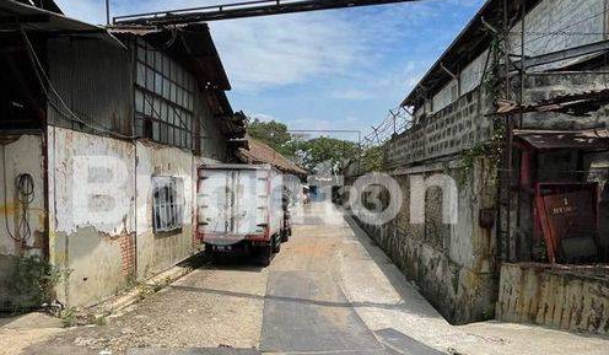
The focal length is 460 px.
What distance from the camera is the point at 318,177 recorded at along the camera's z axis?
6054cm

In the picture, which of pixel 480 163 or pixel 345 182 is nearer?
pixel 480 163

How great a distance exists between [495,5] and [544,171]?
3112 mm

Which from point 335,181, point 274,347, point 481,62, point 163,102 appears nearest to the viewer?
point 274,347

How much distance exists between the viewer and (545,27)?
46.4ft

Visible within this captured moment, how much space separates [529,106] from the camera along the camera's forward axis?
6.68m

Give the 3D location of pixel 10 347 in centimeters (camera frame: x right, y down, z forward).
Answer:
(-352, 202, 514)

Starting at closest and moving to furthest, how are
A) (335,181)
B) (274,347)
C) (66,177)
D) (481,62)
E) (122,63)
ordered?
(274,347) → (66,177) → (122,63) → (481,62) → (335,181)

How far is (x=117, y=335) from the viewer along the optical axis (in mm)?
5879

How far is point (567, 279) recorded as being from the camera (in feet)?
21.4

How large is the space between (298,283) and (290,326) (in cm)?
343

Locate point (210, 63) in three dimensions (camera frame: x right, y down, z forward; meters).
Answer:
(-2.87, -3.45, 13.95)

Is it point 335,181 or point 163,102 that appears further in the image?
point 335,181

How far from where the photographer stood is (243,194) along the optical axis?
12147 mm

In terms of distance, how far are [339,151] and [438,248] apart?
5271cm

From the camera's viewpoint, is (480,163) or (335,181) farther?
(335,181)

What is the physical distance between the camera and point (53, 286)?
6.49 m

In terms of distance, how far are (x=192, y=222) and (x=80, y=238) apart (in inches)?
255

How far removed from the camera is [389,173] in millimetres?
16085

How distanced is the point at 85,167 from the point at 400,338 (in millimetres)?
5681

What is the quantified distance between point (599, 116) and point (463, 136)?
1998mm

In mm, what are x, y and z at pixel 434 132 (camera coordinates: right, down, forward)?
(2851, -996, 10600)

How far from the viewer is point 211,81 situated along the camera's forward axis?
1494cm
